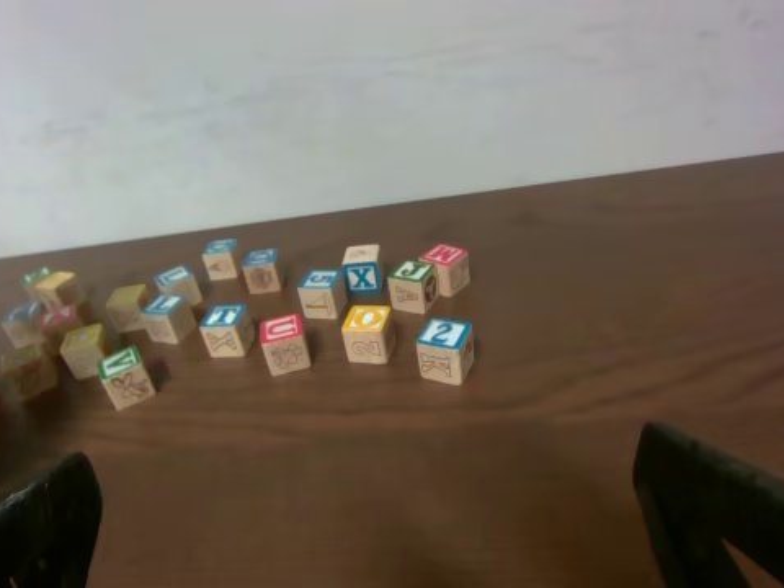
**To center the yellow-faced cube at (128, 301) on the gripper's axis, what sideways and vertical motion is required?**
7.8 inches to the left, then 5.1 inches down

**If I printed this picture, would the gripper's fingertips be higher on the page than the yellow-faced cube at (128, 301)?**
no

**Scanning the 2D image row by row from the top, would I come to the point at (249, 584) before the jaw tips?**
no

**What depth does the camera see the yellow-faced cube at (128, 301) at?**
about 18.3 inches

